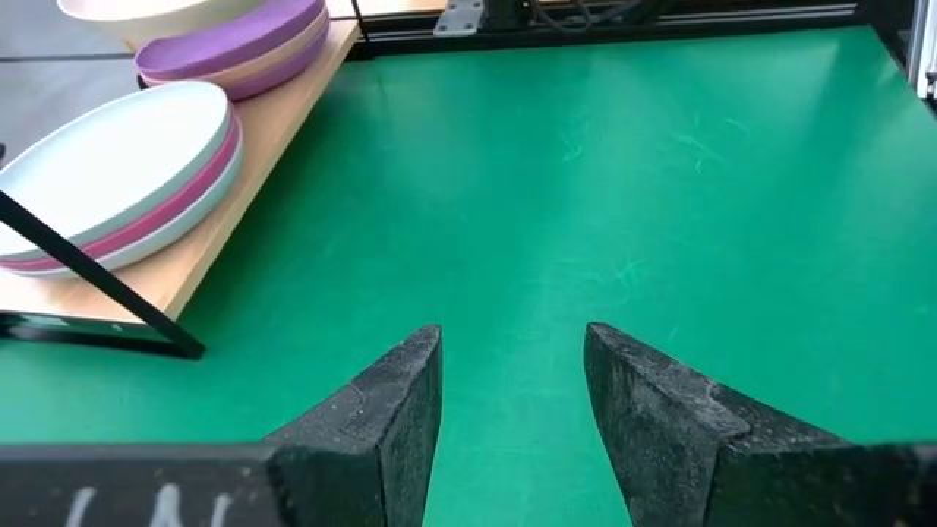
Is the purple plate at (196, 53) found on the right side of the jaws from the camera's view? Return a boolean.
false
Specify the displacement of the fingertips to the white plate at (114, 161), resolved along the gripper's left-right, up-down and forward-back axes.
282 millimeters left / 10 millimeters up / 264 millimeters forward
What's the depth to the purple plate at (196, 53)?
407 millimeters
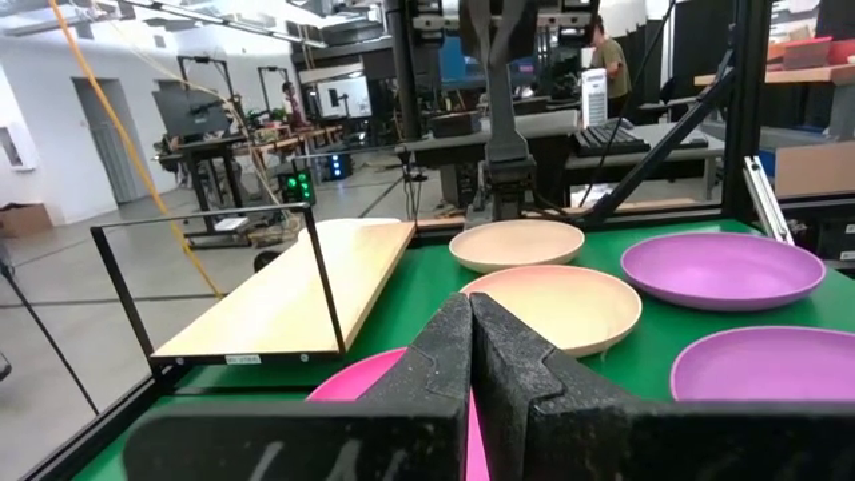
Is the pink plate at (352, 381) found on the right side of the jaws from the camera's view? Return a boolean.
false
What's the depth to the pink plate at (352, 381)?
384 millimeters
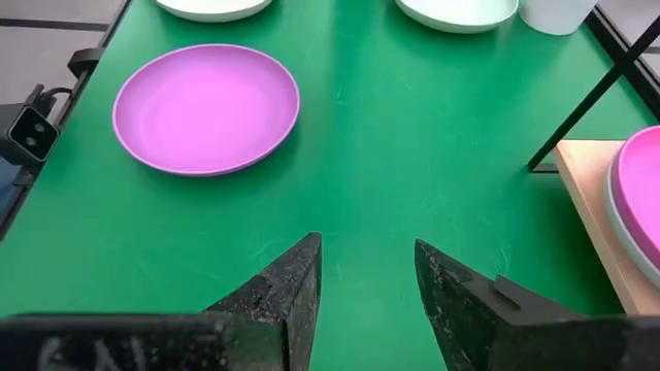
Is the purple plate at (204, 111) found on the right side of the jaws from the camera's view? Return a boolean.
false
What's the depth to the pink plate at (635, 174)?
264 millimeters
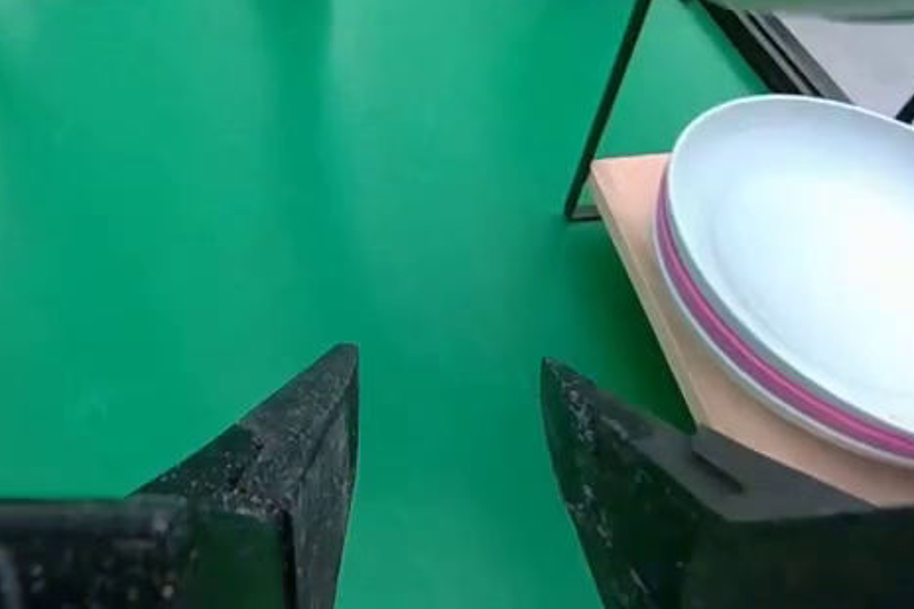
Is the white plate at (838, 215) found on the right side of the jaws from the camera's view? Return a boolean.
true
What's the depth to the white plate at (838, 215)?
297 millimeters
